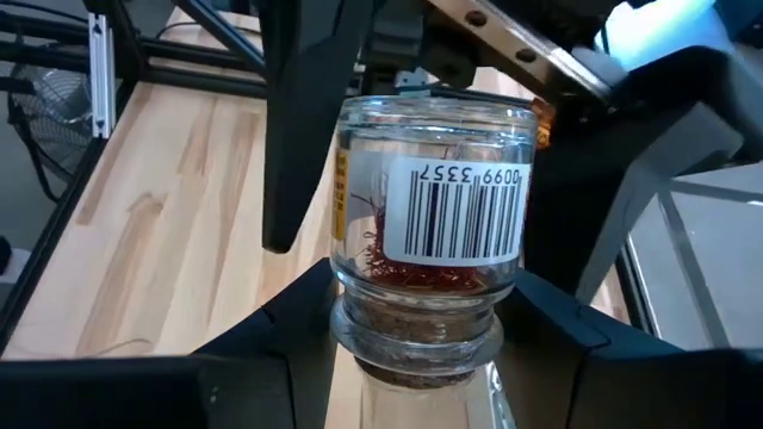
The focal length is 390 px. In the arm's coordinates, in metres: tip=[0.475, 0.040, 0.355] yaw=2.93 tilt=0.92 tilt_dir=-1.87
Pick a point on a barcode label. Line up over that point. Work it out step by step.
Barcode label: at (459, 215)
Where the gripper would land: (417, 278)
Offset right in the image ~ -0.002 m
Offset up in the image ~ -0.006 m, ignoring height (the point only appears above the landing spot because of the viewpoint)
Image right, in the arm's axes = (cos(yaw), sin(yaw)) = (cos(2.93), sin(2.93)) = (-0.978, 0.210)
Image up, in the arm's axes = (-sin(yaw), cos(yaw)) = (-0.210, -0.978)
Move = offset right * image right + offset up * image up = -0.002 * (-0.978, 0.210) + (-0.006) * (-0.210, -0.978) = (0.003, 0.005) m
Goal = tip + move = (0.475, 0.040) + (0.003, 0.005) = (0.478, 0.045) m
Length of the move = sqrt(0.003**2 + 0.005**2) = 0.006 m
Already lined up (within 0.02 m)? 0.006 < 0.02, so yes
